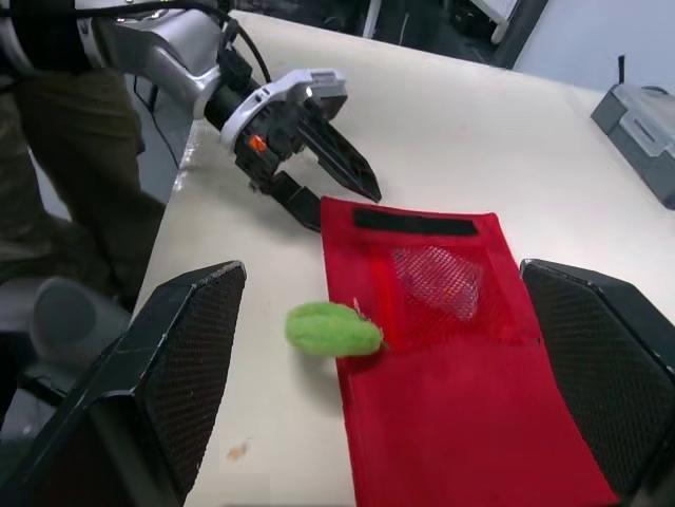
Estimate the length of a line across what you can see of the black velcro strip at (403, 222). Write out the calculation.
Actual size ≈ 12.3 cm
Opposite edges: (354, 217), (476, 230)
Size in the image = sqrt((476 - 354)^2 + (230 - 217)^2) = 123 px
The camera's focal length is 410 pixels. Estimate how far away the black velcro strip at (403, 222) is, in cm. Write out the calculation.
Depth = focal length * actual size / size in the image = 410 * 12.3 / 123 = 41.0 cm
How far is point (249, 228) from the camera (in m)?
0.350
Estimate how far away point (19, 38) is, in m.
0.291
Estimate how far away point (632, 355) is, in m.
0.064
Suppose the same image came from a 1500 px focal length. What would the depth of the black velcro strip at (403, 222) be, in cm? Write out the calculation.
Depth = focal length * actual size / size in the image = 1500 * 12.3 / 123 = 150.0 cm
